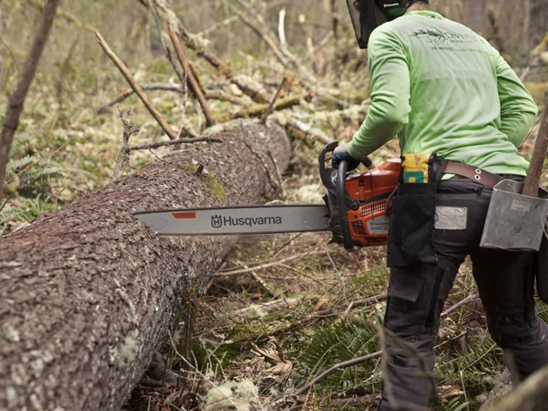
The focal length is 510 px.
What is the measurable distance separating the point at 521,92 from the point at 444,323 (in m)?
1.22

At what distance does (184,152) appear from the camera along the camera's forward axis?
3.70m

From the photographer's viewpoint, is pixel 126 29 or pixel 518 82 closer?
pixel 518 82

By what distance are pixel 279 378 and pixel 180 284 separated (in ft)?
2.17

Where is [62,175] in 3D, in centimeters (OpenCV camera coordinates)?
(-187, -26, 450)

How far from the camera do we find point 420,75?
1.95 m

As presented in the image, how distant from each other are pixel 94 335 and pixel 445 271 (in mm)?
1288

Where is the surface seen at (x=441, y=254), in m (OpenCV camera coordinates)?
(0.65, 0.19, 1.96)

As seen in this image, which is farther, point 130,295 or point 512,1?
point 512,1

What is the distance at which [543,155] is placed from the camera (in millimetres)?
1793

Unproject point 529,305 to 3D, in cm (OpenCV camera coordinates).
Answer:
(107, 42, 212)

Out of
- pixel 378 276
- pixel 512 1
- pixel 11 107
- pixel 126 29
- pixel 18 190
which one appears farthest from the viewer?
pixel 512 1

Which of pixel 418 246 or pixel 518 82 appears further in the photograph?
pixel 518 82

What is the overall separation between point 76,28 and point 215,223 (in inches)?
404

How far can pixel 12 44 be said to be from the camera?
9.60 meters

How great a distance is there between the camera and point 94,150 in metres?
5.91

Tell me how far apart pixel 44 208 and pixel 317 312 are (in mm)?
2405

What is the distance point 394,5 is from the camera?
7.16ft

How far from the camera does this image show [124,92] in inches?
213

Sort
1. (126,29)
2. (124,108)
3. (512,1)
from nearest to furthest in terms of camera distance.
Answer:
1. (124,108)
2. (126,29)
3. (512,1)

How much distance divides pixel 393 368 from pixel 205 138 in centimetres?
190

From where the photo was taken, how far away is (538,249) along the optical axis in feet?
6.49

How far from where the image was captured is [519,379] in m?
2.13
